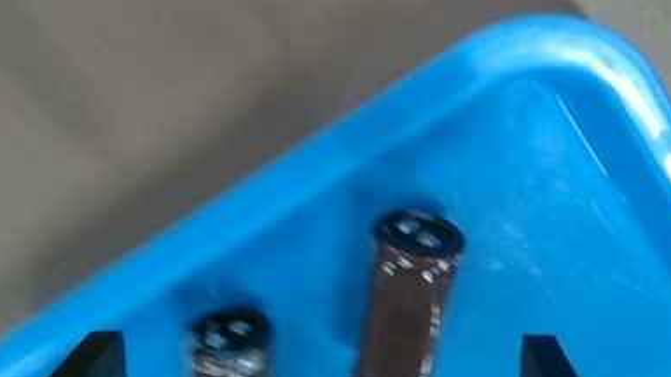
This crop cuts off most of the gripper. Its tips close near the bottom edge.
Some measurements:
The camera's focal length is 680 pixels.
The left/right gap between the gripper fingers and the dark brown capacitor at [420, 246] measures 27 millimeters to the right.
Projected onto the approach axis, the distance from the fingertips to the dark brown capacitor at [420, 246] comes to 42 millimeters.
